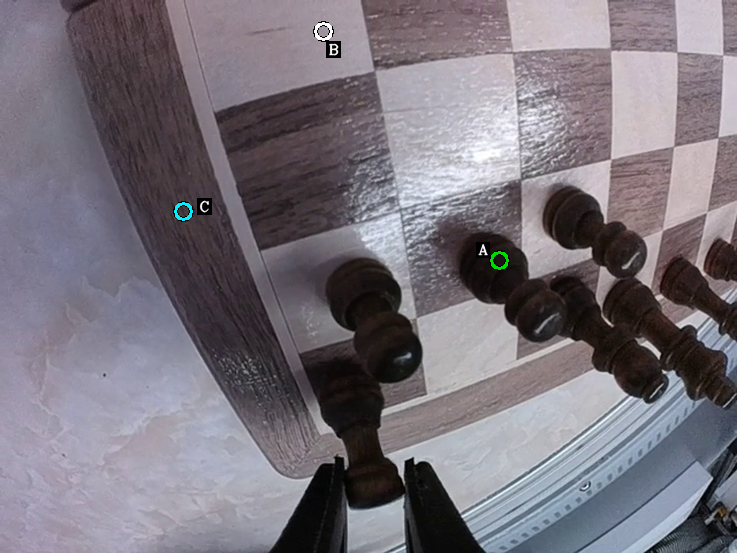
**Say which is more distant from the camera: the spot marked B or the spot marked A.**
The spot marked A.

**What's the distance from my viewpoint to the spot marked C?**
2.9 inches.

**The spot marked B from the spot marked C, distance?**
1.7 inches.

